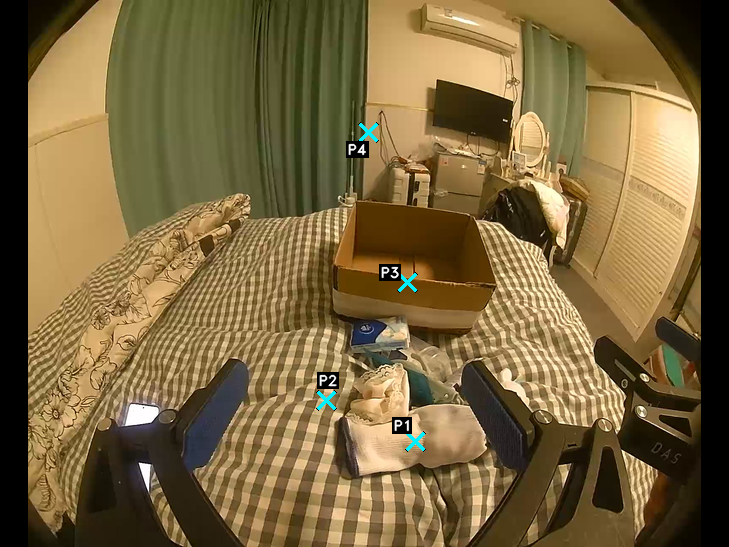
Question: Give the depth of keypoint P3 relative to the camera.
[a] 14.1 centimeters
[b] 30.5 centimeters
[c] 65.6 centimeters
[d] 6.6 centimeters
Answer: b

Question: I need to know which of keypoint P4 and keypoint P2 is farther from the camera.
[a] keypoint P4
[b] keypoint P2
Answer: a

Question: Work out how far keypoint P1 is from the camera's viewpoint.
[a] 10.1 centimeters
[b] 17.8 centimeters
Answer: b

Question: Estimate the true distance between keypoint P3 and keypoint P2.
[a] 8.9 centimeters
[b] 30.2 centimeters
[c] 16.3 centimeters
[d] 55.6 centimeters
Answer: c

